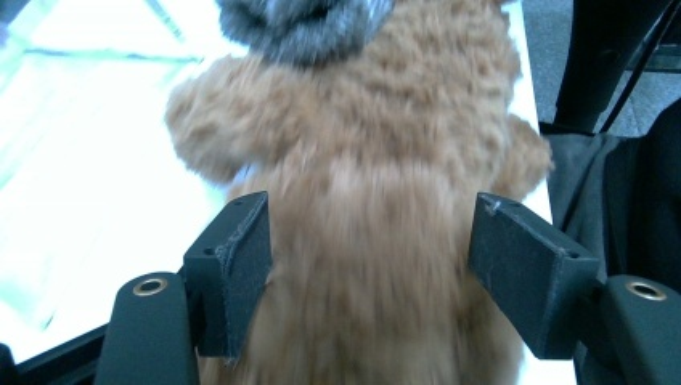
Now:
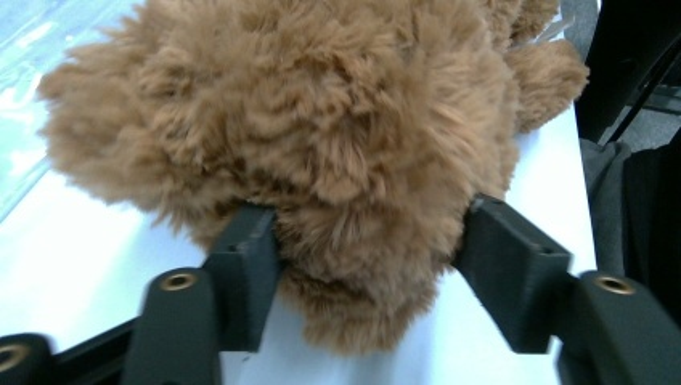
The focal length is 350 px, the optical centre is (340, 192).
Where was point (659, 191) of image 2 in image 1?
[636, 185]
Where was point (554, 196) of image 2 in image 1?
hidden
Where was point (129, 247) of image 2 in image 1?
hidden
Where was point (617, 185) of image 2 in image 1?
[599, 180]
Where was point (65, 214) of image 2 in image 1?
[116, 274]
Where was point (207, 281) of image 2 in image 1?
on the gripper
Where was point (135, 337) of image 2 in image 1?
on the gripper
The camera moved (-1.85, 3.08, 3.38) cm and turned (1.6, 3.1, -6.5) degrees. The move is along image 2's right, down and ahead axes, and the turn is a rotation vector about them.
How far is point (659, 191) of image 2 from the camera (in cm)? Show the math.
Match in image 1: (636, 185)
Lens distortion: small
With the camera's turn undone = (636, 185) rotated by (-1.6, -3.1, 6.5) degrees = (604, 226)
Disparity in x = 604 − 659 = -55 px
Pixels from centre = 604 − 340 = 264 px
Depth = (focal length × move right − pixels from centre × move ahead) / disparity = (350 × (-1.85) − 264 × 3.38) / (-55) = (-647.5 − 892.32) / (-55) = -1539.82 / (-55) = 28.0 cm
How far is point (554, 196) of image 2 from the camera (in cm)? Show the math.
Match in image 1: hidden, so can't triangulate
Depth by eye ≈ 19.0 cm
